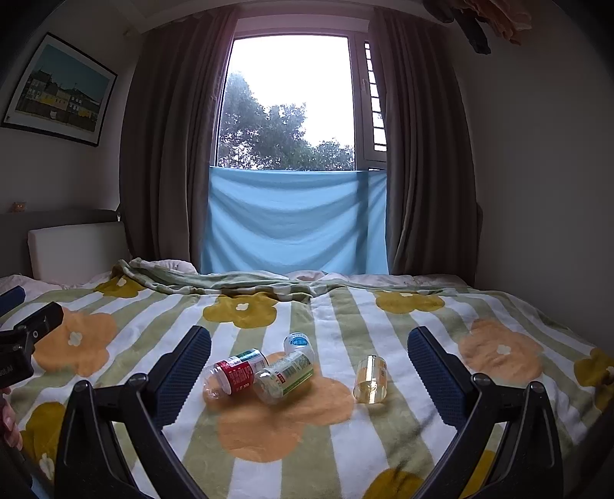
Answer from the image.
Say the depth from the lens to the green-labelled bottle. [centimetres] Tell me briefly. Somewhere near 39.6 cm.
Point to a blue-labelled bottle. (297,343)
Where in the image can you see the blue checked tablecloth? The camera can't see the blue checked tablecloth from here.
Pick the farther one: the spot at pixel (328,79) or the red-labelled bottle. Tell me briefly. The spot at pixel (328,79) sits farther back.
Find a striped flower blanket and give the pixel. (345,441)
